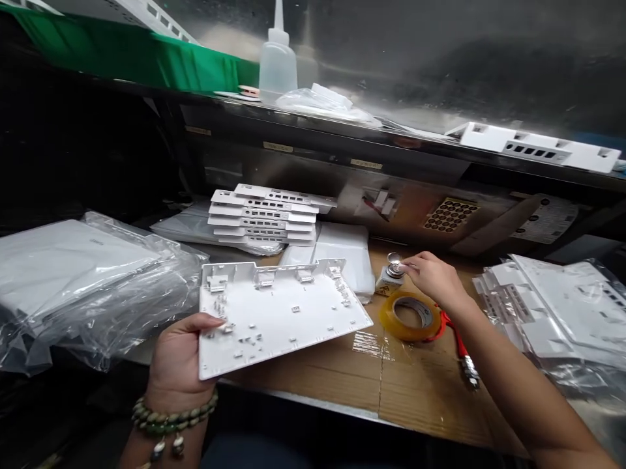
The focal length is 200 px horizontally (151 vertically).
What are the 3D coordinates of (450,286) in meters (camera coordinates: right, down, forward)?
(0.215, 0.108, 0.289)

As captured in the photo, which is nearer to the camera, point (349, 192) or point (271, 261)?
point (271, 261)

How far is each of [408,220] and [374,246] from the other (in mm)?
171

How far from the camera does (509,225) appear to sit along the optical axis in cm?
48.6

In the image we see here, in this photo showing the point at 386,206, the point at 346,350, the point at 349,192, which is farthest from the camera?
the point at 349,192

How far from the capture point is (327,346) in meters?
0.367

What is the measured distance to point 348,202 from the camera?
61.0cm

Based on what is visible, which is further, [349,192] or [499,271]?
[349,192]

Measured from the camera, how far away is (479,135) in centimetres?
27.6

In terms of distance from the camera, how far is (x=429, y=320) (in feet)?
1.262

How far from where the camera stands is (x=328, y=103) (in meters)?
0.345

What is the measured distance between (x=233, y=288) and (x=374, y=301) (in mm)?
304

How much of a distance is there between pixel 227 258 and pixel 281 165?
0.422 meters

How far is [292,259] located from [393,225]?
0.333 metres

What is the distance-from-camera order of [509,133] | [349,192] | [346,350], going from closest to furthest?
[509,133]
[346,350]
[349,192]

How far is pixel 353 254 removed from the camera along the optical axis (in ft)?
1.668

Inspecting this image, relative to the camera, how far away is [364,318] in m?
0.319

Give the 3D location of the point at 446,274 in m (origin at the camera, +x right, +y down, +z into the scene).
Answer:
(0.221, 0.087, 0.308)

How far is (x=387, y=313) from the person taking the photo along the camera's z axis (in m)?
0.381

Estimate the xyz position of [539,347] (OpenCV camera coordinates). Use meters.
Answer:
(0.362, 0.240, 0.271)

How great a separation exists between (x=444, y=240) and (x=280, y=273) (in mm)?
525

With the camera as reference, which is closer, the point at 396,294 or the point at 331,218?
the point at 396,294

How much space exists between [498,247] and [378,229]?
37.3 centimetres
